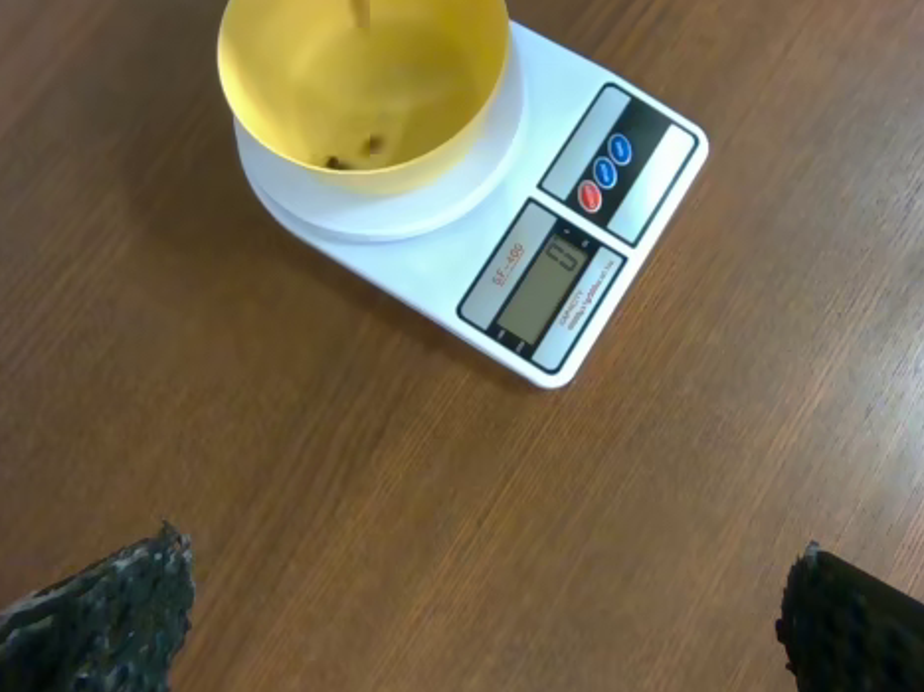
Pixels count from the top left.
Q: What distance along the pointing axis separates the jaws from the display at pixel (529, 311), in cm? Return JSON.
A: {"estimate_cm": 20.8}
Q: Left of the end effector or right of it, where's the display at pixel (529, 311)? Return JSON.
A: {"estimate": "right"}
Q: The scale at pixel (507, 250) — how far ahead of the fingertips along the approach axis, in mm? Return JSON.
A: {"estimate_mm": 224}
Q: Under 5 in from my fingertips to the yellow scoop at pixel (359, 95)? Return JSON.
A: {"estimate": false}
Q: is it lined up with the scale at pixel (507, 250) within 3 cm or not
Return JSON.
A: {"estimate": true}
